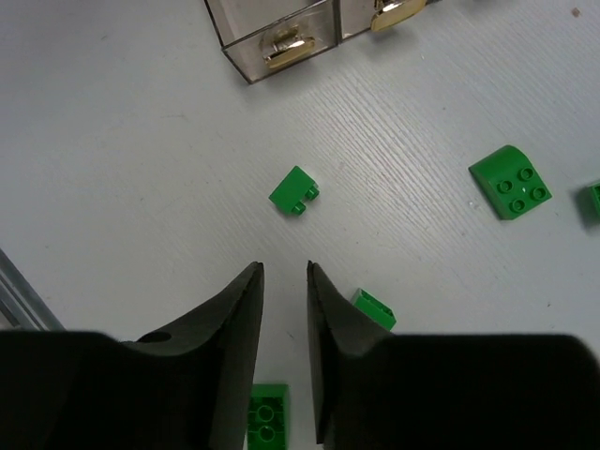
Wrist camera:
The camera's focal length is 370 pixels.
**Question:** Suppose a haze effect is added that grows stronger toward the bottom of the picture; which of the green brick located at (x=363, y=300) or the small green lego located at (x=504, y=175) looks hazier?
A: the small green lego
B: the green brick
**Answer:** B

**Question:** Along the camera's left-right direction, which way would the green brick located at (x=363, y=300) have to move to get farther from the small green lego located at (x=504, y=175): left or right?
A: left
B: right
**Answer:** A

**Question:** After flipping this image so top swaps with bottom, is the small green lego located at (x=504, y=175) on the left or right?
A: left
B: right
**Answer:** B

